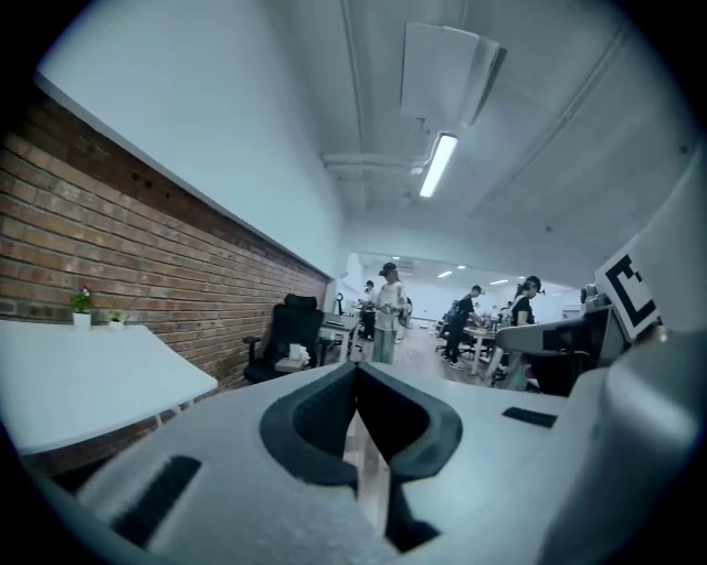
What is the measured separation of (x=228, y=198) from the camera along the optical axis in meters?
0.766

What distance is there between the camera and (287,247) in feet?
4.936

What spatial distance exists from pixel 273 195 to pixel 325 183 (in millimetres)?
1208

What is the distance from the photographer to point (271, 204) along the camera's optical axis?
3.810 ft

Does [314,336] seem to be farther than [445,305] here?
No

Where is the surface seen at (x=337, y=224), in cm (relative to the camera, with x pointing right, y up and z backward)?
(-31.2, 106.9, -305.9)

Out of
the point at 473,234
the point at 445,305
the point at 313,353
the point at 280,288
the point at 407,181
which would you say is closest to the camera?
the point at 313,353

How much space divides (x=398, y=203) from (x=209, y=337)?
3.760 metres

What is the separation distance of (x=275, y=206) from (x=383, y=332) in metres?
1.912

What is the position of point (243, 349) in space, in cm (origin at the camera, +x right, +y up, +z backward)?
(-91.8, -57.3, -118.1)

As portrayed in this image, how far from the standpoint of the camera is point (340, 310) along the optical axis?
3.394m

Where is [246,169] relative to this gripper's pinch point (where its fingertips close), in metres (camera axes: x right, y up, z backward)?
(-0.691, 0.767, -0.728)

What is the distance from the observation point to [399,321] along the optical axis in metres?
2.123

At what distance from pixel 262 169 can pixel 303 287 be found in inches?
61.78

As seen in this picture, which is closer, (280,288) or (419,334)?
(280,288)

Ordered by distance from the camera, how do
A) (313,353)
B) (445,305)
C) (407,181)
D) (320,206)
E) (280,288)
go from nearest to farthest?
(313,353) → (280,288) → (320,206) → (407,181) → (445,305)

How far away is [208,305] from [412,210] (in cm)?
379.9

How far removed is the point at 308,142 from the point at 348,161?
0.592 meters

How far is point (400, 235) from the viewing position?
11.081 ft

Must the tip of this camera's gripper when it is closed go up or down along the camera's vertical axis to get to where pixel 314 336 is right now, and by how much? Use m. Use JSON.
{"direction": "down", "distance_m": 0.464}

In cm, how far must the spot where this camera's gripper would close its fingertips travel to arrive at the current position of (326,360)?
270.3

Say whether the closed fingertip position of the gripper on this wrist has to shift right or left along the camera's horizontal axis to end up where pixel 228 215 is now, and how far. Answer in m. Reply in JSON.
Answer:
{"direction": "left", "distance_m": 0.785}

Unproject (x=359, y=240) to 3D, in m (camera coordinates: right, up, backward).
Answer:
(0.120, 0.866, -3.471)

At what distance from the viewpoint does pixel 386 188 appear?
9.549 ft

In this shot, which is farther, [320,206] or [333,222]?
[333,222]

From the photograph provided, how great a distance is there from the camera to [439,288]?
471.3 cm

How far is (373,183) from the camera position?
9.196 feet
